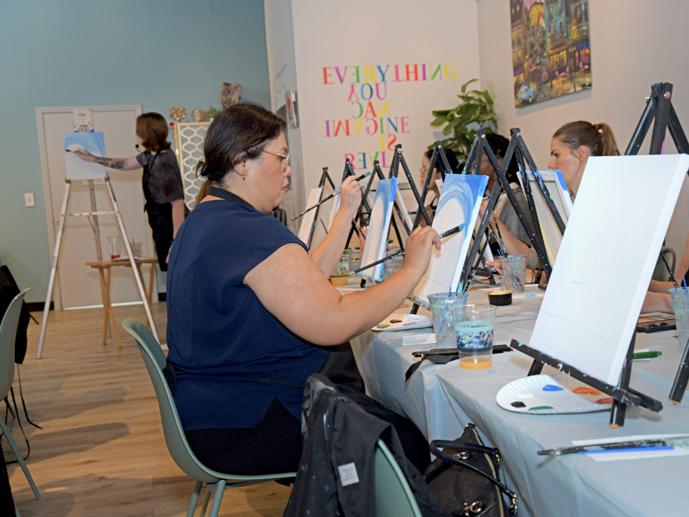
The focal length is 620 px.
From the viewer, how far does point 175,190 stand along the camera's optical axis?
4.53 metres

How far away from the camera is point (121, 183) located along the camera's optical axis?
6.98 metres

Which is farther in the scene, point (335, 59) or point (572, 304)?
point (335, 59)

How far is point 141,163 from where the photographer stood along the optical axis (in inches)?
179

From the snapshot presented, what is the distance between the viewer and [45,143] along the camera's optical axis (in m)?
6.78

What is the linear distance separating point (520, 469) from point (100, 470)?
2.17 m

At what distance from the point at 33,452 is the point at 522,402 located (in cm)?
260

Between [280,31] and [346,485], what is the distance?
5.28m

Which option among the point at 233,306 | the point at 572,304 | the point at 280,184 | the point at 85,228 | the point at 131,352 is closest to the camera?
the point at 572,304

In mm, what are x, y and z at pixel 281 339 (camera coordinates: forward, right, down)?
(1387, -141, 181)

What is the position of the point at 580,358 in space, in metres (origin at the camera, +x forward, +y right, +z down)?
(0.98, 0.38, 0.16)

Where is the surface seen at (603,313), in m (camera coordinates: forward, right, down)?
(0.94, 0.40, 0.08)

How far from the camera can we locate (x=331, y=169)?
16.0 ft

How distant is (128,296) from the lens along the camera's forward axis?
7.15 metres

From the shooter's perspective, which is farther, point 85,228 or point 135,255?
point 85,228

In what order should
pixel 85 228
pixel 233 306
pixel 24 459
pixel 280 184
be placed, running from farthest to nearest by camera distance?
pixel 85 228, pixel 24 459, pixel 280 184, pixel 233 306

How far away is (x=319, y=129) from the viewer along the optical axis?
4.85m

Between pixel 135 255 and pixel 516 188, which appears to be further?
pixel 135 255

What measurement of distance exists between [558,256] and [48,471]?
7.90 ft

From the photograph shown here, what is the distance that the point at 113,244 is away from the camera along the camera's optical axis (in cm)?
492

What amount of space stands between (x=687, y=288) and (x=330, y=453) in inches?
35.4

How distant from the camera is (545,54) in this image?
396 cm

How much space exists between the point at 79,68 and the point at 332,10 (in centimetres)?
346
